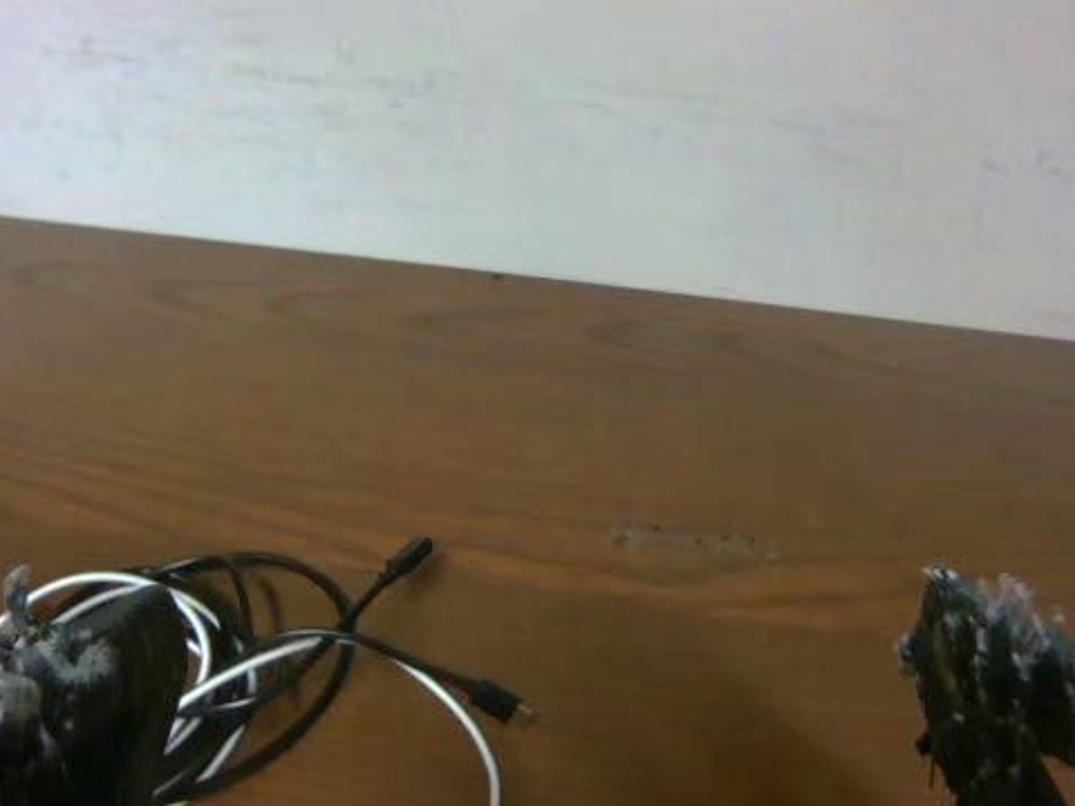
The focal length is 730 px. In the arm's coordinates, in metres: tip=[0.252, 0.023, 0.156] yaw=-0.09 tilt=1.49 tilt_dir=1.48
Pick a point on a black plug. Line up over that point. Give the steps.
Black plug: at (408, 551)
Where the gripper would land: below the image
Offset right in the image ≈ -0.046 m
Offset up in the image ≈ 0.169 m
Image right, in the arm's axes = (cos(yaw), sin(yaw)) = (cos(-0.09), sin(-0.09)) = (0.996, -0.090)
Image up, in the arm's axes = (-sin(yaw), cos(yaw)) = (0.090, 0.996)
Move = offset right × image right + offset up × image up = -0.046 × (0.996, -0.090) + 0.169 × (0.090, 0.996) = (-0.031, 0.172) m
Goal = tip + move = (0.252, 0.023) + (-0.031, 0.172) = (0.221, 0.195) m
Length of the move = √((-0.031)² + 0.172²) = 0.175 m
Lined up before moving (within 0.02 m)? 0.175 ≥ 0.02, so no
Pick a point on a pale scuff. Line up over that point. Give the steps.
Pale scuff: at (686, 538)
Where the gripper would land: below the image
Offset right in the image ≈ 0.081 m
Offset up in the image ≈ 0.211 m
Image right, in the arm's axes = (cos(yaw), sin(yaw)) = (cos(-0.09), sin(-0.09)) = (0.996, -0.090)
Image up, in the arm's axes = (-sin(yaw), cos(yaw)) = (0.090, 0.996)
Move = offset right × image right + offset up × image up = 0.081 × (0.996, -0.090) + 0.211 × (0.090, 0.996) = (0.100, 0.203) m
Goal = tip + move = (0.252, 0.023) + (0.100, 0.203) = (0.352, 0.226) m
Length of the move = √(0.100² + 0.203²) = 0.226 m
Lined up before moving (within 0.02 m)? 0.226 ≥ 0.02, so no
